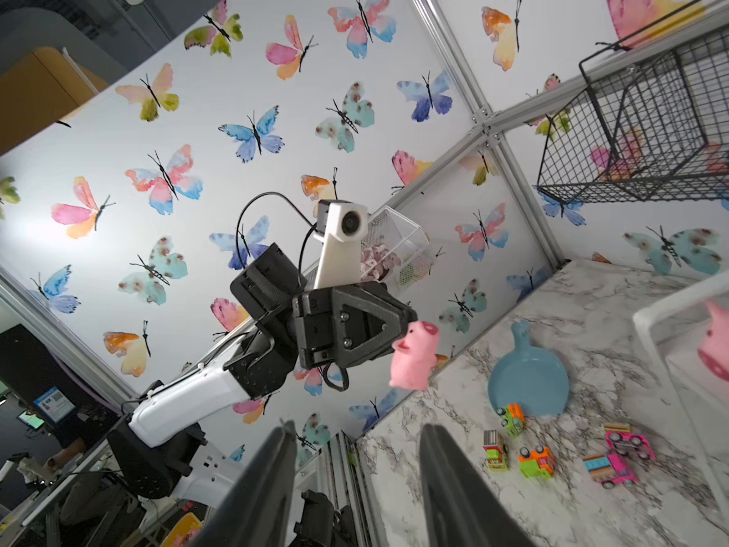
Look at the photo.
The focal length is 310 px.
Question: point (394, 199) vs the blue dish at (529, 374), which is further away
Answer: Looking at point (394, 199) and the blue dish at (529, 374), the one further back is point (394, 199).

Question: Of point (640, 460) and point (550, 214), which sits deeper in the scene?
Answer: Checking point (640, 460) against point (550, 214), the farther from the camera turns out to be point (550, 214).

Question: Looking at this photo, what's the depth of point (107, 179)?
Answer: Seen from the camera, point (107, 179) lies at a depth of 627 mm.

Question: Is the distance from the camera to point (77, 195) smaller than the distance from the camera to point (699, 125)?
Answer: No

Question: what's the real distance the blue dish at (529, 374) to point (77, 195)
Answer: A straight line from the blue dish at (529, 374) to point (77, 195) would be 992 mm long.

